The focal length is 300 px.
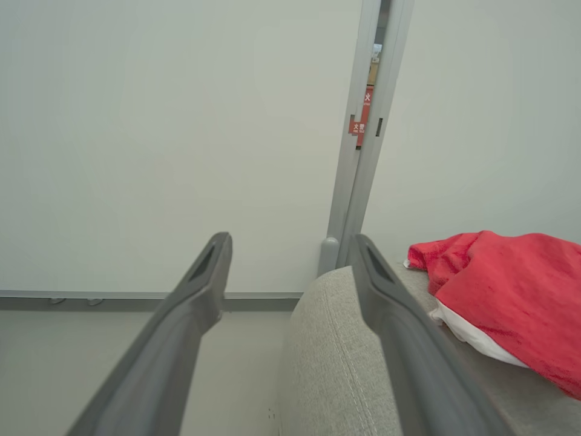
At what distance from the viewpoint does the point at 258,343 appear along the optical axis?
677mm

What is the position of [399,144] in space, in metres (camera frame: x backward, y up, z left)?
(-0.611, 0.147, -0.218)

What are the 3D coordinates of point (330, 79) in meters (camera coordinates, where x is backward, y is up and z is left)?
(-0.555, 0.250, -0.072)

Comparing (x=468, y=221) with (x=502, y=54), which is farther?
(x=468, y=221)

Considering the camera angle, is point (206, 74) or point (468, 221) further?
point (468, 221)

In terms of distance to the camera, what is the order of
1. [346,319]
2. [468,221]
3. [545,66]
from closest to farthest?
[346,319] → [545,66] → [468,221]

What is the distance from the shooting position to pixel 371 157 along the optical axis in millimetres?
618

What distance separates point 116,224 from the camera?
60.9cm

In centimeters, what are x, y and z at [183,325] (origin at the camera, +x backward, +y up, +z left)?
(-7.0, -2.6, 2.6)

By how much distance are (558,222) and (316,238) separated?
0.592 metres

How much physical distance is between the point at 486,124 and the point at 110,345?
929 mm

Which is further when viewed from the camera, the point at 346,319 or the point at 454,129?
the point at 454,129

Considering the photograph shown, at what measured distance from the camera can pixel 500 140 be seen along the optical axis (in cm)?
62.4

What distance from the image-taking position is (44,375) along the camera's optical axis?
545 millimetres

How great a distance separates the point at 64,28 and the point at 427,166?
2.292 ft

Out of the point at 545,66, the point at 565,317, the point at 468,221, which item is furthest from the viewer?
the point at 468,221

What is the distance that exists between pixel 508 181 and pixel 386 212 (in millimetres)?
274

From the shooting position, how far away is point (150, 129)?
0.550 metres

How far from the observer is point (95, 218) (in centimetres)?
60.0

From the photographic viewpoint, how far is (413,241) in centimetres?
70.7

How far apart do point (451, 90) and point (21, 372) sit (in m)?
1.017

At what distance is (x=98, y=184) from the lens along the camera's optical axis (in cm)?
57.6

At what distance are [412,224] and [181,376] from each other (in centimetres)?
69.5
